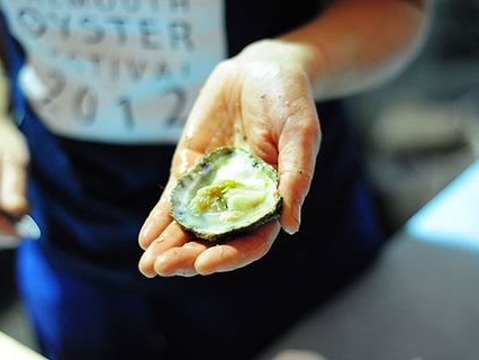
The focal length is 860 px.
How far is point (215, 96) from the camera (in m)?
0.666
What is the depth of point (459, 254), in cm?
79.0
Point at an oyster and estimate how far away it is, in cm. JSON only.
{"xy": [226, 195], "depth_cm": 69.7}
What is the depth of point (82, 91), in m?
0.778
